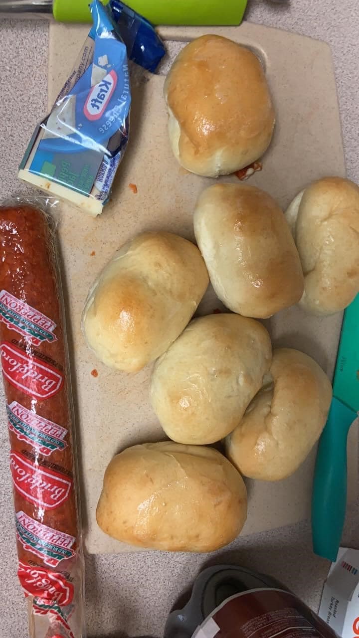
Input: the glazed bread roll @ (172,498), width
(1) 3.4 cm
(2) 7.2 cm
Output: (2) 7.2 cm
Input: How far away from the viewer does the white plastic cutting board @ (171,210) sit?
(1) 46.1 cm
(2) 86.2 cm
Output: (1) 46.1 cm
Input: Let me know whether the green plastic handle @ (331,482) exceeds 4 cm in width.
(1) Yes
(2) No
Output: (2) No
